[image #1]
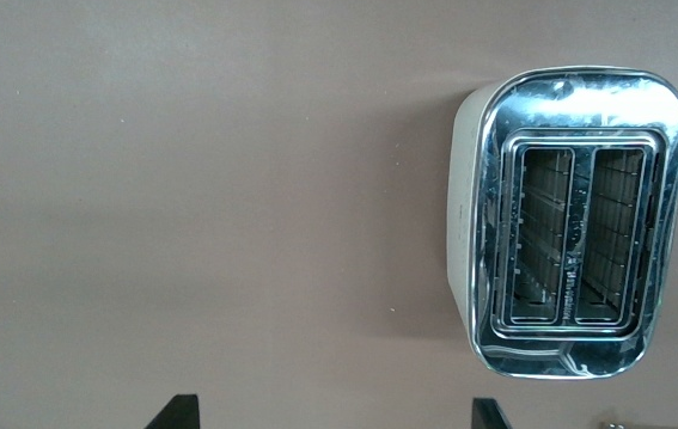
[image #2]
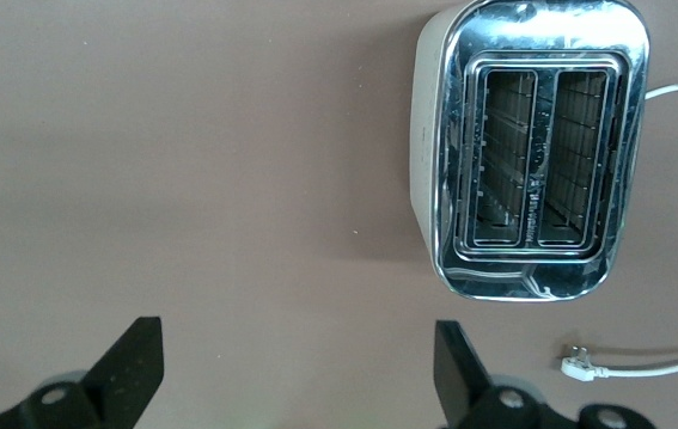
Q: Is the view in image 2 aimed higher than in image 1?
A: no
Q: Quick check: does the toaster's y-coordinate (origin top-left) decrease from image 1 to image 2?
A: yes
